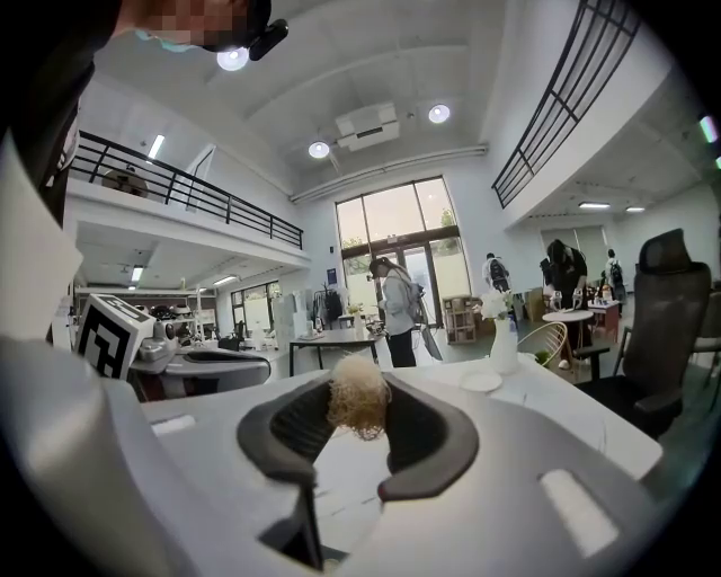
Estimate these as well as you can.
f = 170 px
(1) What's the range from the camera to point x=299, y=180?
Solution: about 16.4 ft
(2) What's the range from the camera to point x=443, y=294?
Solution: about 13.7 ft
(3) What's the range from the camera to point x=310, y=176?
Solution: about 16.0 ft
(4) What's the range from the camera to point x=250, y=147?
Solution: about 10.2 ft
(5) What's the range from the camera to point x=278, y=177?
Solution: about 13.8 ft
